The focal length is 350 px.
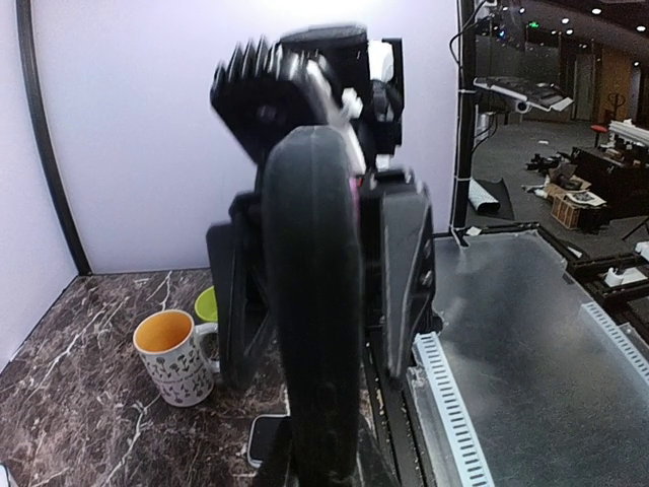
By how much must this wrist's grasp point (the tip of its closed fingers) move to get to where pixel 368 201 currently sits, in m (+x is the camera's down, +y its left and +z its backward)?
(-0.074, -0.021, -0.064)

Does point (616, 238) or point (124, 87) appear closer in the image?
point (124, 87)

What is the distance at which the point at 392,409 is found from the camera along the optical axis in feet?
1.38

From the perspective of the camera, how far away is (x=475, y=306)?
59.0 cm

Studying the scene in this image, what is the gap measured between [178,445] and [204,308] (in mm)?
257

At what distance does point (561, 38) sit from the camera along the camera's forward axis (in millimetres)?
3904

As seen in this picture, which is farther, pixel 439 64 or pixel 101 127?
pixel 101 127

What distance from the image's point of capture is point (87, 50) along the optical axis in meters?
0.59

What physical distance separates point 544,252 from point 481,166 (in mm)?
3342

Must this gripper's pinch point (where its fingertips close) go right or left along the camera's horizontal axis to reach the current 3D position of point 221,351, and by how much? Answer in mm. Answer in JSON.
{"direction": "left", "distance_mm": 43}

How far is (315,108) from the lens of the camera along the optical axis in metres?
0.13

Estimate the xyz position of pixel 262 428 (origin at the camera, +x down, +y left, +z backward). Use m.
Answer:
(0.235, 0.069, -0.401)

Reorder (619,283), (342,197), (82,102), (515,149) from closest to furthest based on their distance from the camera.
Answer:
(342,197) → (619,283) → (82,102) → (515,149)

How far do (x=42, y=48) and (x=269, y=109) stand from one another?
0.90m

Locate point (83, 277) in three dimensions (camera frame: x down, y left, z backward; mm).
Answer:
(86, 611, -773)

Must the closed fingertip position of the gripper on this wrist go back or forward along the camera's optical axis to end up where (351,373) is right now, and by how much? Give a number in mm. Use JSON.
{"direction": "back", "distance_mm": 43}

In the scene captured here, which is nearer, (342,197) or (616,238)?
(342,197)

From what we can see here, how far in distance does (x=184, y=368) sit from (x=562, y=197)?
321.3 cm

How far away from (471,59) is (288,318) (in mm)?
774

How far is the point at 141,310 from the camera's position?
2.122ft

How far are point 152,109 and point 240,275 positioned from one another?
0.69m

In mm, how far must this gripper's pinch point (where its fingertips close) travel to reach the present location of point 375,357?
427

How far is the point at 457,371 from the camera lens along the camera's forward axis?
0.46m

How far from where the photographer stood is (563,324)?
0.51 meters

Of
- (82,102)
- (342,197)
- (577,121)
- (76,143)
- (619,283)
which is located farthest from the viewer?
(577,121)

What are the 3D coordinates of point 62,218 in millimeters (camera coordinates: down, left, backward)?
(-70, 681, -761)

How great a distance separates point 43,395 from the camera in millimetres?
435
